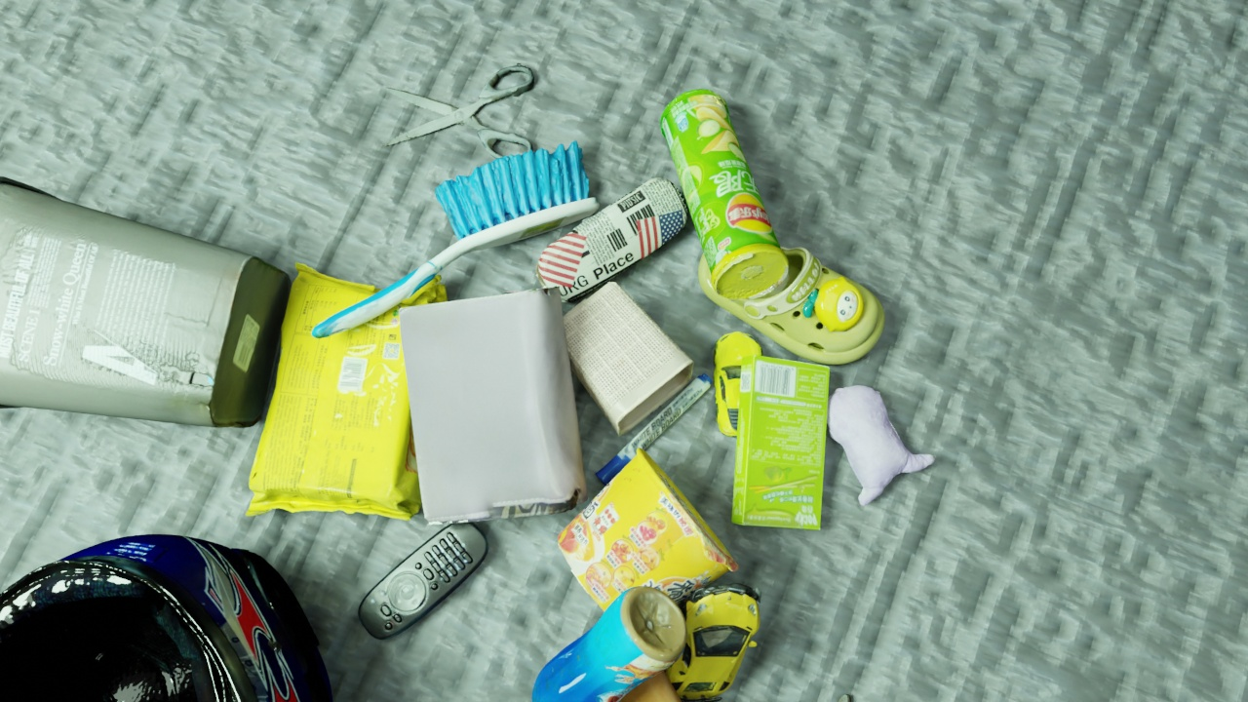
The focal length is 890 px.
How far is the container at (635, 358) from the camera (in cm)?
84.6
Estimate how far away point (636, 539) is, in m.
0.734
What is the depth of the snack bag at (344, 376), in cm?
84.9
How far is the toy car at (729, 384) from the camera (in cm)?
86.8
